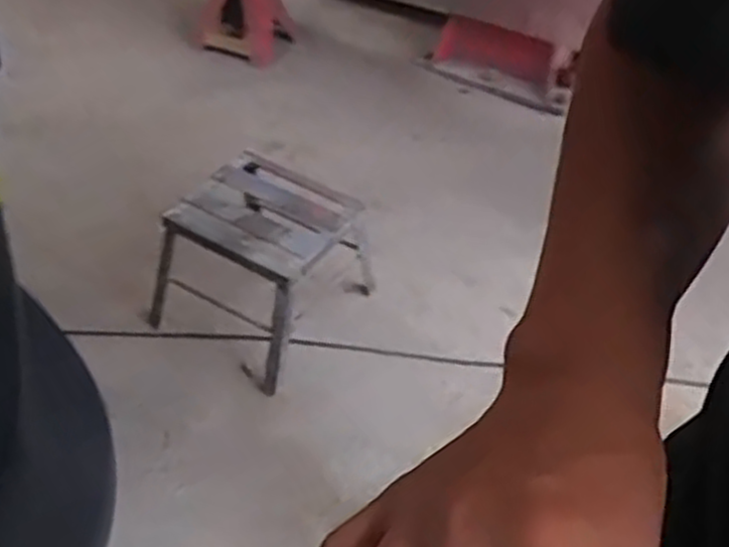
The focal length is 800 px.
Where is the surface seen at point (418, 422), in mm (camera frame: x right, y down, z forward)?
(96, 267, 1428)

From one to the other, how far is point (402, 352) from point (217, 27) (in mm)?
1201

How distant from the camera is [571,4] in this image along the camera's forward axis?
211.6cm

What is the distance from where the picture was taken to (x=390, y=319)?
1.583 m

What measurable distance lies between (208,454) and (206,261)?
0.367 m

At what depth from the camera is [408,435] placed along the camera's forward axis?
141.0cm

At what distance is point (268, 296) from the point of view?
5.004ft

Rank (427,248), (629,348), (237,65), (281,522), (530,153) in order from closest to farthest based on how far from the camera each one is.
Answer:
1. (629,348)
2. (281,522)
3. (427,248)
4. (530,153)
5. (237,65)

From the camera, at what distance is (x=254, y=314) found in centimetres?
152.2

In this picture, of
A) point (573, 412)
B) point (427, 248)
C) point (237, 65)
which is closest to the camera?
point (573, 412)

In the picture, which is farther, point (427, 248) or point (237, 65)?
point (237, 65)

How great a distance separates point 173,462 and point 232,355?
0.244 m

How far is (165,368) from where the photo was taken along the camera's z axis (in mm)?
1413

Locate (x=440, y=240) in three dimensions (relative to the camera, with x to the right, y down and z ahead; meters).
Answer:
(0.161, -0.069, 1.736)

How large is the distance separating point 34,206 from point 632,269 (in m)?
1.514

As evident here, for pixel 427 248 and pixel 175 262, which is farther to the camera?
pixel 427 248

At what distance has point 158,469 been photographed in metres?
1.273

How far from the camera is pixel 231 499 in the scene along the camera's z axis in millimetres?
1266

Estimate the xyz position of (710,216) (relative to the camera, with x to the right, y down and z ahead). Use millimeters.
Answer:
(147, -24, 354)

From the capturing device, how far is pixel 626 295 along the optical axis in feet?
1.025

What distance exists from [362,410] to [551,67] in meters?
1.179

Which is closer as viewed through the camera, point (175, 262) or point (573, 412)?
point (573, 412)

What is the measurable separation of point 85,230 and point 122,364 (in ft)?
1.467
